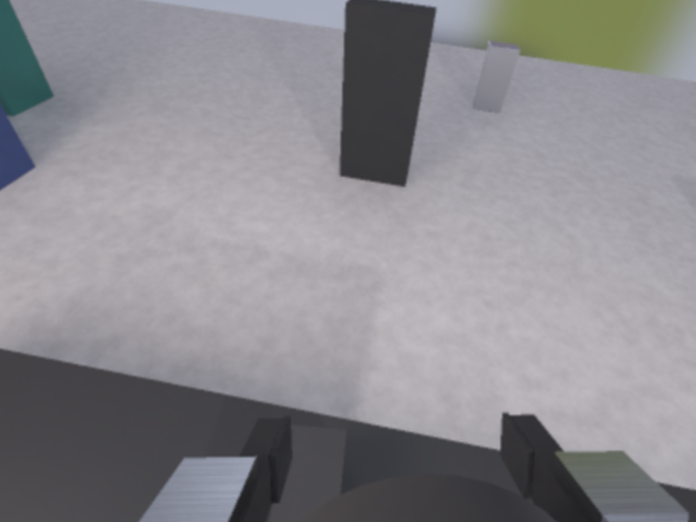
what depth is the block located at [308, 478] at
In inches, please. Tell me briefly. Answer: The estimated depth of the block located at [308, 478] from the camera is 14.9 inches.
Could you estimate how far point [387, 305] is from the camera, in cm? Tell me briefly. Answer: The z-distance from the camera to point [387, 305] is 142.5 centimeters.
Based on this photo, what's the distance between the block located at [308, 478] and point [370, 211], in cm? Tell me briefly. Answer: The distance separating the block located at [308, 478] and point [370, 211] is roughly 151.8 centimeters.
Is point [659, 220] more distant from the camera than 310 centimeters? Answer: No.
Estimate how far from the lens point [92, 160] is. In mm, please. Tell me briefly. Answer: Point [92, 160] is at a depth of 2008 millimeters.
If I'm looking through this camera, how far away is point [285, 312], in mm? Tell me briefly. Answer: Point [285, 312] has a depth from the camera of 1384 millimeters.
